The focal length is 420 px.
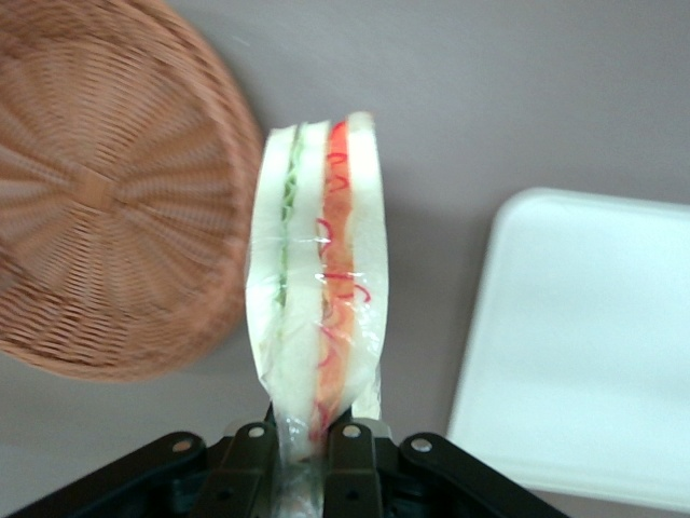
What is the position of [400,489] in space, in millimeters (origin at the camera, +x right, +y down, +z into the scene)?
(13, 57, 106)

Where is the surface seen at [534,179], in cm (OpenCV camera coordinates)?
(14.1, -6.4, 31.5)

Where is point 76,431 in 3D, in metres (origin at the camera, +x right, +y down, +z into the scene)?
(-0.272, 0.166, 0.415)

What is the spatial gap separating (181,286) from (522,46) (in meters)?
0.315

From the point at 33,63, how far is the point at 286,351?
1.051 ft

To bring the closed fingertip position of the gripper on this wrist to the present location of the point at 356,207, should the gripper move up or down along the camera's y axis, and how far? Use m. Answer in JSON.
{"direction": "up", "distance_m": 0.074}

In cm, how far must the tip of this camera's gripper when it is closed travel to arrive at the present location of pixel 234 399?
25.7

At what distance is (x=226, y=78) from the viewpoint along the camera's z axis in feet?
0.834

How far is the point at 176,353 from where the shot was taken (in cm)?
31.7

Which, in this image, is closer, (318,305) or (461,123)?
(318,305)

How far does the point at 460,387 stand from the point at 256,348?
0.895ft

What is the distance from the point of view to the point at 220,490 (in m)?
0.087

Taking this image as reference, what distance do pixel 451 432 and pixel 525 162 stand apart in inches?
9.50

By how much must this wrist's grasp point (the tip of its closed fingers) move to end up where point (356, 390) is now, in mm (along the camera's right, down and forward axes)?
(15, -12, -28)

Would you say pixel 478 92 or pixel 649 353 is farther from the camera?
pixel 649 353

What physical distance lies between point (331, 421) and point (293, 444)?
0.013 m

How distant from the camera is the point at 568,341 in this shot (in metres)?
0.348

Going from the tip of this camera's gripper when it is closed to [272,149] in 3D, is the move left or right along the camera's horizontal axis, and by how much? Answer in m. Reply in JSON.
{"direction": "left", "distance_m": 0.021}

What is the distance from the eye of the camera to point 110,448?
41.8cm

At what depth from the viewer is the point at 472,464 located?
0.334 feet

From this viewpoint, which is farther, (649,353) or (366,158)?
(649,353)

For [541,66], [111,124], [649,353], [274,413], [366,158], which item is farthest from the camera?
[649,353]

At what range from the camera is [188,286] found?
34.4 centimetres

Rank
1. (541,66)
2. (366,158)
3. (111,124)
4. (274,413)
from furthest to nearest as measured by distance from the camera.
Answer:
(111,124)
(541,66)
(366,158)
(274,413)

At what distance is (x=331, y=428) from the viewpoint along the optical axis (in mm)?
122

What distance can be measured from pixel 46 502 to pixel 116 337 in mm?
288

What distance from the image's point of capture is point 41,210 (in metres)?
0.337
